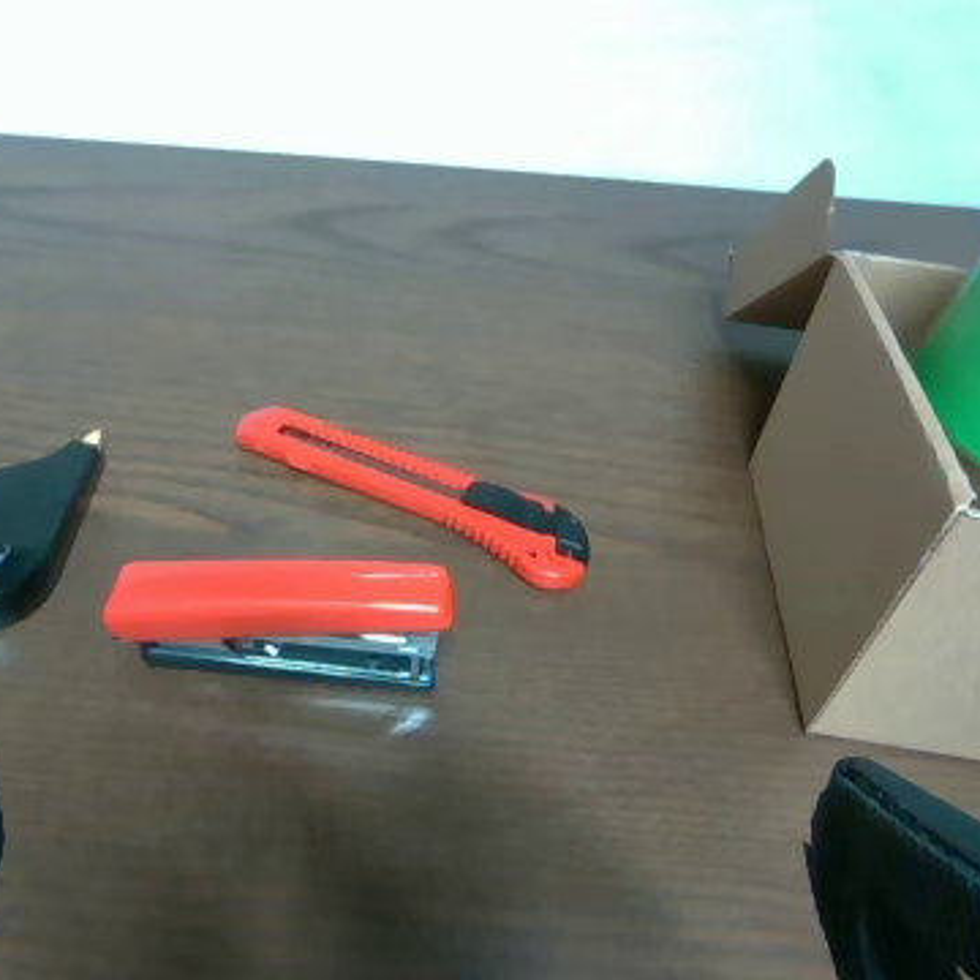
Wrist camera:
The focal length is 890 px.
Q: Would rotating the camera to the left push the red stapler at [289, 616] further from the centre of view?
A: no
Q: To have a horizontal scan of the image reach the red box cutter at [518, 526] before the red stapler, should it begin at the left or right edge?
A: right
